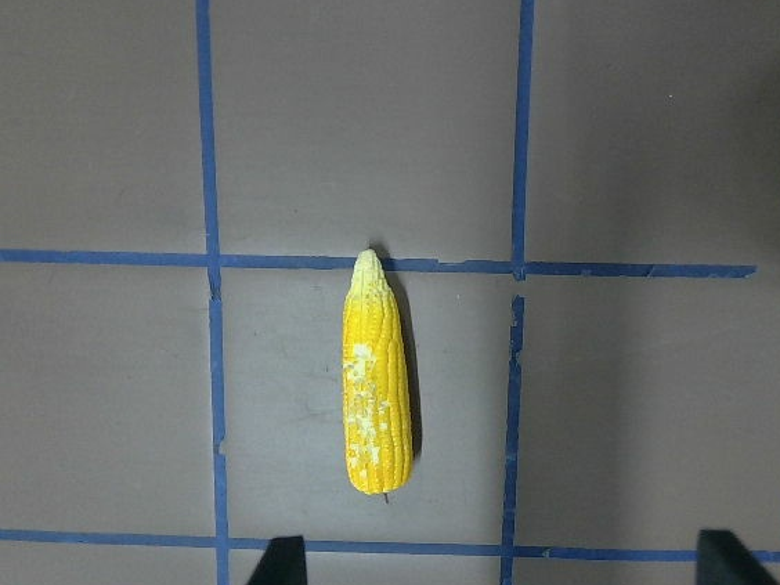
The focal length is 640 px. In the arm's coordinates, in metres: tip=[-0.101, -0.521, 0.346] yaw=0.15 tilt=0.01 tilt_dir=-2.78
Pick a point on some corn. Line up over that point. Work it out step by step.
Corn: at (374, 354)
Where the gripper would land: (468, 340)
Offset right in the picture: about -0.069 m
Offset up in the picture: about -0.003 m
Picture right, in the arm's axes = (cos(yaw), sin(yaw)) = (cos(0.15), sin(0.15)) = (0.989, 0.149)
Picture up, in the arm's axes = (-sin(yaw), cos(yaw)) = (-0.149, 0.989)
Move = offset right * picture right + offset up * picture up = -0.069 * (0.989, 0.149) + (-0.003) * (-0.149, 0.989) = (-0.068, -0.013) m
New position = tip + move = (-0.101, -0.521) + (-0.068, -0.013) = (-0.169, -0.534) m
Distance to move = sqrt((-0.068)^2 + (-0.013)^2) = 0.069 m
Lined up to begin with (within 0.02 m)? 0.069 >= 0.02, so no
